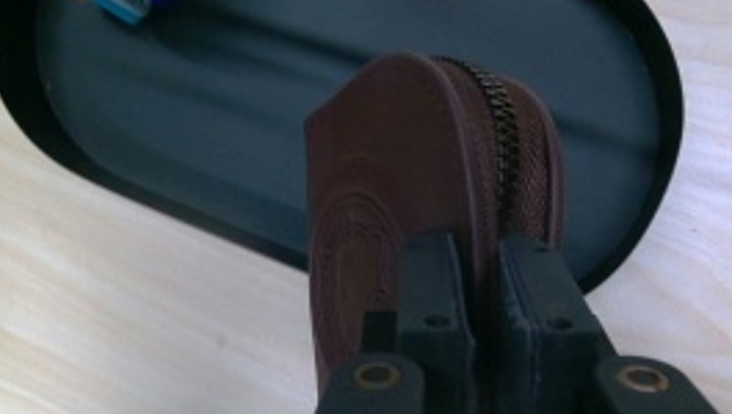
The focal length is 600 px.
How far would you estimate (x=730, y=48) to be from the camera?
0.231 m

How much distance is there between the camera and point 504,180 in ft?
0.398

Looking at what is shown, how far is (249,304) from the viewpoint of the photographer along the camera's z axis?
0.908 feet

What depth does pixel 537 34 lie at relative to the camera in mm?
249

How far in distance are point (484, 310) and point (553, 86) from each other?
171 mm

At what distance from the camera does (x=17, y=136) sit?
0.309m

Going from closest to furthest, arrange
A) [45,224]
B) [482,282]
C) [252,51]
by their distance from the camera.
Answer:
[482,282] < [252,51] < [45,224]

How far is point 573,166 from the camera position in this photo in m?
0.244

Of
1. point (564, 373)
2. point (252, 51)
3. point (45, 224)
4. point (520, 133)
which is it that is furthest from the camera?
point (45, 224)

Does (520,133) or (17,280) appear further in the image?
(17,280)

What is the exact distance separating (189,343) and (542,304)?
23.3cm

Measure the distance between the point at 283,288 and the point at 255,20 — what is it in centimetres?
12.1

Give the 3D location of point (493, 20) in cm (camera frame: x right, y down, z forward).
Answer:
(5.4, -7.8, 25.4)

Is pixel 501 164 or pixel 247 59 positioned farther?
pixel 247 59

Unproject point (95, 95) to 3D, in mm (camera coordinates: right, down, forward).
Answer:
(-127, -52, 298)

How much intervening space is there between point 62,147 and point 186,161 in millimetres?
58

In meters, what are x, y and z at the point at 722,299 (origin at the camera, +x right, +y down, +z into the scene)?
(0.144, 0.037, 0.229)

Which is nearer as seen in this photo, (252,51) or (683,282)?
(683,282)

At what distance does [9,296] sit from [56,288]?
2.6cm

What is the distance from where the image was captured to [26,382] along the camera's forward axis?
30.3 centimetres

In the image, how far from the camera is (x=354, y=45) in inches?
10.54

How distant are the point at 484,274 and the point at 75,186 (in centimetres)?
25.3

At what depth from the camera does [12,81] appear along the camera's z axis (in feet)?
0.936
